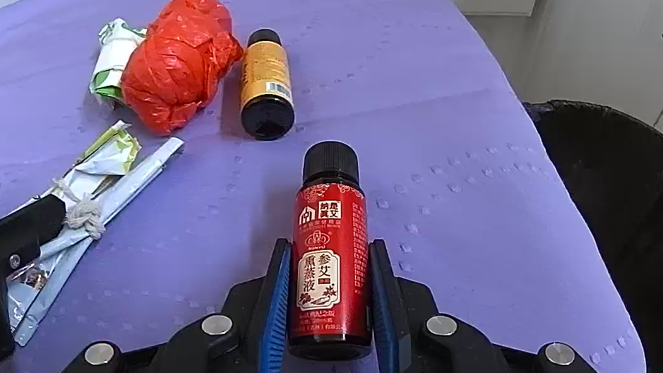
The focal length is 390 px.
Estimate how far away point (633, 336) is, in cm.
9.7
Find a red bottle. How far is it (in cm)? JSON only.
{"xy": [328, 308], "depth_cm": 9.5}
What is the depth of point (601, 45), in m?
0.53
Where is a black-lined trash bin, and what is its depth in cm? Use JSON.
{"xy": [651, 206], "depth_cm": 28.5}
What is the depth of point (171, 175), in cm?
15.8
